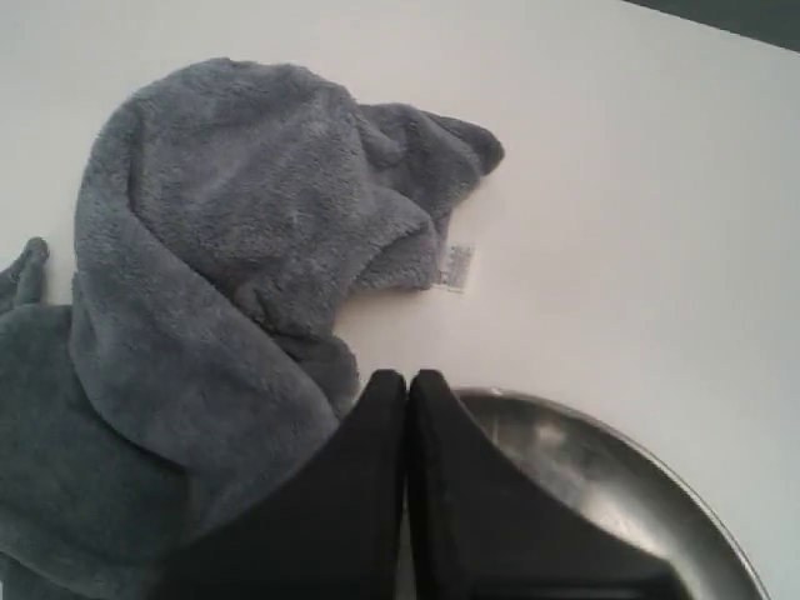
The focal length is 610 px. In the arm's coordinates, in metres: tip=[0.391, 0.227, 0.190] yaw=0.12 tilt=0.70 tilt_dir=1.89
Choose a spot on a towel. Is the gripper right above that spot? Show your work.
Towel: at (214, 274)
Going straight down, the gripper lands at: (460, 470)
Offset right in the picture ≈ -0.110 m
Offset up in the picture ≈ 0.086 m
Picture right, in the arm's axes = (cos(yaw), sin(yaw)) = (cos(0.12), sin(0.12)) = (0.993, 0.120)
Picture up, in the arm's axes = (-sin(yaw), cos(yaw)) = (-0.120, 0.993)
Move = offset right · picture right + offset up · picture up = -0.110 · (0.993, 0.120) + 0.086 · (-0.120, 0.993) = (-0.120, 0.072) m
Goal = tip + move = (0.391, 0.227) + (-0.120, 0.072) = (0.271, 0.299) m
Length of the move = √((-0.120)² + 0.072²) = 0.140 m
Lined up (within 0.02 m)? 0.140 ≥ 0.02, so no
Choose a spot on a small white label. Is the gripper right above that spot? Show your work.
Small white label: at (455, 266)
Going straight down, the gripper lands at: (460, 470)
Offset right in the picture ≈ -0.001 m
Offset up in the picture ≈ 0.110 m
Picture right, in the arm's axes = (cos(yaw), sin(yaw)) = (cos(0.12), sin(0.12)) = (0.993, 0.120)
Picture up, in the arm's axes = (-sin(yaw), cos(yaw)) = (-0.120, 0.993)
Move = offset right · picture right + offset up · picture up = -0.001 · (0.993, 0.120) + 0.110 · (-0.120, 0.993) = (-0.014, 0.109) m
Goal = tip + move = (0.391, 0.227) + (-0.014, 0.109) = (0.377, 0.336) m
Length of the move = √((-0.014)² + 0.109²) = 0.110 m
Lined up (within 0.02 m)? 0.110 ≥ 0.02, so no
